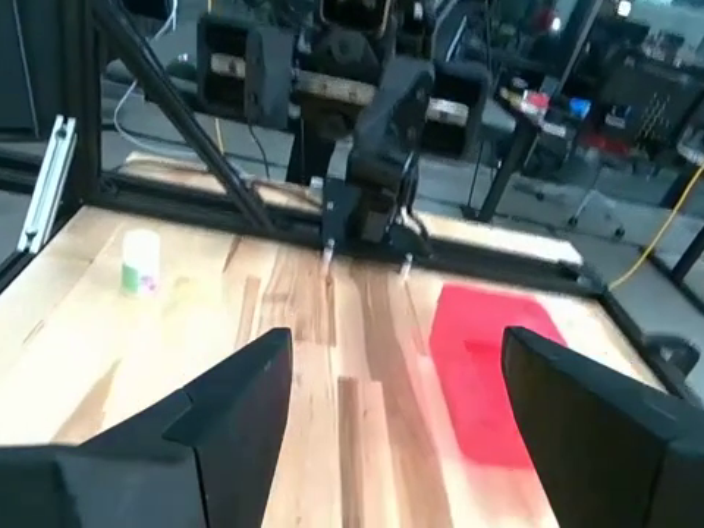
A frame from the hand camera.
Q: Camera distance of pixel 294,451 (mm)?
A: 374 mm
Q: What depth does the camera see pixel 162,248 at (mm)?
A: 550 mm
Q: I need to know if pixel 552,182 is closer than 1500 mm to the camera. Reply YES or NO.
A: NO
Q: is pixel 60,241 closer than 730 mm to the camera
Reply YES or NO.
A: YES
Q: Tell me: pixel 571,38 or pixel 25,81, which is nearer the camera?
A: pixel 25,81
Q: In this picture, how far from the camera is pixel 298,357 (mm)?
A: 462 mm
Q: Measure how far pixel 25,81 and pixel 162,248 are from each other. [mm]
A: 2236 mm
